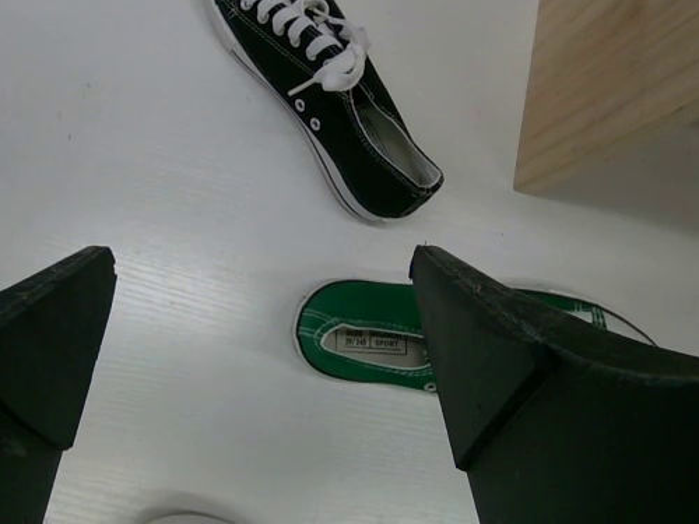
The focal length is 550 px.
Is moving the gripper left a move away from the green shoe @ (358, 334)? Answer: Yes.
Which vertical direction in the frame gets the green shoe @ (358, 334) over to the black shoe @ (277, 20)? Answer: Up.
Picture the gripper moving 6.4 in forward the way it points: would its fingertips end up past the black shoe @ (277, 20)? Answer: No.
